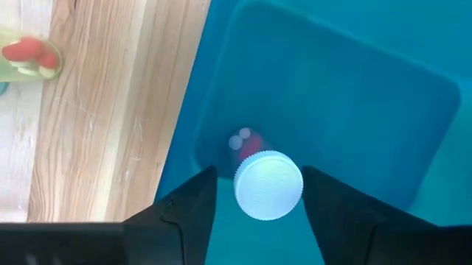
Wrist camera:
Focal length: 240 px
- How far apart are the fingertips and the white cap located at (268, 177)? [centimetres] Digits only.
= 2.2
